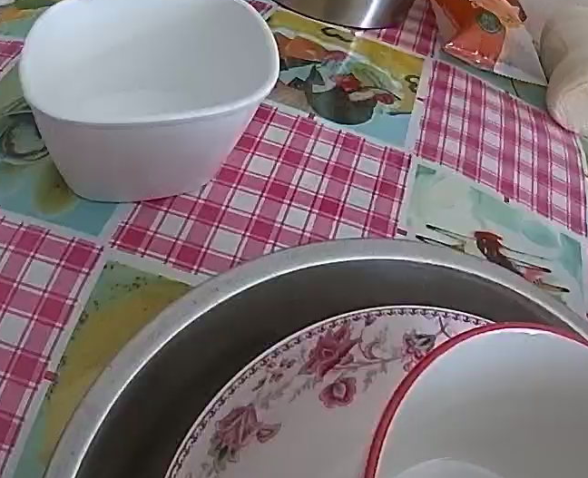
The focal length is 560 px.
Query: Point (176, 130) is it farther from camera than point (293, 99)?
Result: No
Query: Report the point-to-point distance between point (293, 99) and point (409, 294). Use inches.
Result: 7.1 inches
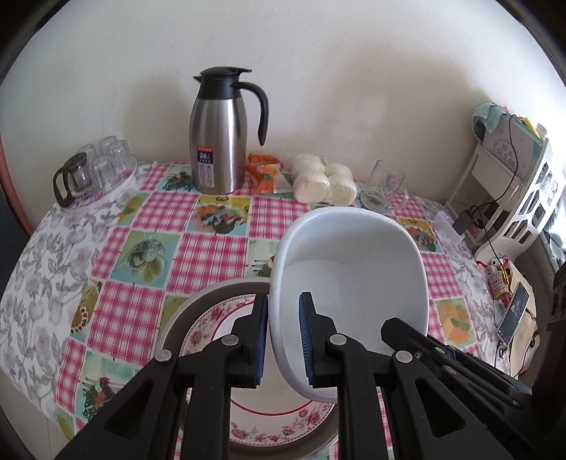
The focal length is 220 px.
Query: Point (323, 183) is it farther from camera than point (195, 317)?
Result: Yes
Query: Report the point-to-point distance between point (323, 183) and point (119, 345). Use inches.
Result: 18.8 inches
